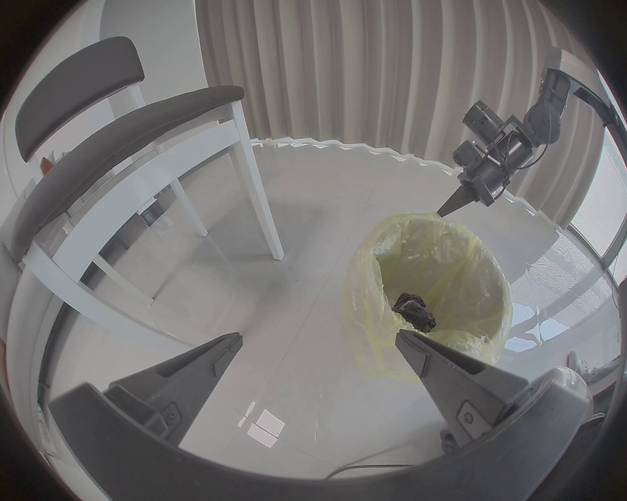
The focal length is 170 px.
Depth of the spot at pixel (379, 144) from the viewer in m? Roughly is fine. Return JSON.
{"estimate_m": 1.08}
Depth of the spot at pixel (305, 397) from the viewer in m? Roughly is fine. Return JSON.
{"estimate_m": 0.29}
Compute the depth of the spot at pixel (403, 218) in camera coordinates. Use m. Roughly is fine. Return JSON.
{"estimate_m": 0.26}
What's the distance from my viewpoint to the spot at pixel (306, 206) in m? Roughly is fine. Return JSON.
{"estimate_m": 0.71}
Estimate the camera's range to the spot at pixel (407, 111). Use m. Roughly is fine. Return JSON.
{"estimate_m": 0.80}
Estimate the camera's range to the spot at pixel (294, 105). Use m. Roughly is fine. Return JSON.
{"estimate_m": 1.11}
Check: the spot at pixel (343, 151) nearer than 2 m to camera? Return JSON.
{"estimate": true}
